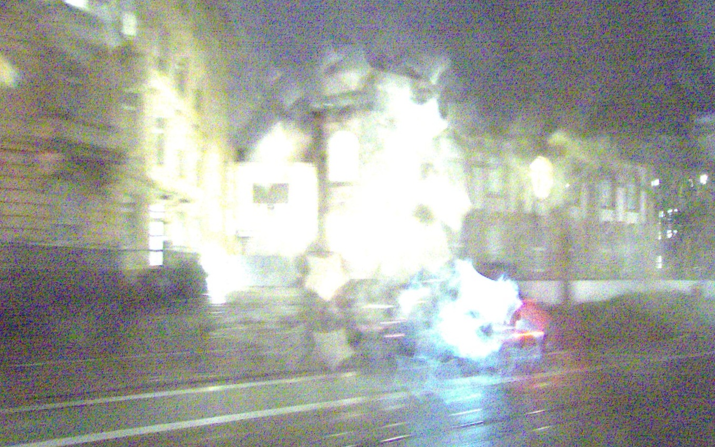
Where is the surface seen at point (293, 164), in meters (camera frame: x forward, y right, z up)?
(39.18, -4.76, 4.15)

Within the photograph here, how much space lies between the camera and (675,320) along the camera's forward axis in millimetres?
13468

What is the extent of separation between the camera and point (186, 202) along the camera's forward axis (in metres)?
27.7

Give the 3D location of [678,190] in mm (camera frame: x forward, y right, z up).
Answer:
(37435, 23532, 2317)

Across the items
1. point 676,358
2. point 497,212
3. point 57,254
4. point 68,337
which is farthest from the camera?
point 497,212

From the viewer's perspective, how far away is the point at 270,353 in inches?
356

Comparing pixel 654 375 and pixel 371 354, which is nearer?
pixel 654 375

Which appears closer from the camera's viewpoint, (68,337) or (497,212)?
(68,337)

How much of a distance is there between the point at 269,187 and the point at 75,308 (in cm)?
2509

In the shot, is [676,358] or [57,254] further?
[57,254]

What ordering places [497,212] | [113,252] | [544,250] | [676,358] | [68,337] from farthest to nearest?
[544,250], [497,212], [113,252], [68,337], [676,358]

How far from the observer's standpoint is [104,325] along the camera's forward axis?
11590 millimetres

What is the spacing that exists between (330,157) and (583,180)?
49.0ft

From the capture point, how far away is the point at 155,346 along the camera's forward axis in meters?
9.33

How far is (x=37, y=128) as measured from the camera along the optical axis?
1619cm

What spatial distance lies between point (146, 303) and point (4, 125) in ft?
20.8

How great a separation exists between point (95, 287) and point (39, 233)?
2174mm

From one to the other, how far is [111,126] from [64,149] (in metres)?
1.67

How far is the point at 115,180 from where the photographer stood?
741 inches

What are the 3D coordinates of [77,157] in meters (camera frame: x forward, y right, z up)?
(17.32, -9.05, 2.04)

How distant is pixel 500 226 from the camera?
2577cm

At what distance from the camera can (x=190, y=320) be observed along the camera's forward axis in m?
12.3

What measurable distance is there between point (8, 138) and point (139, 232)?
6099 mm
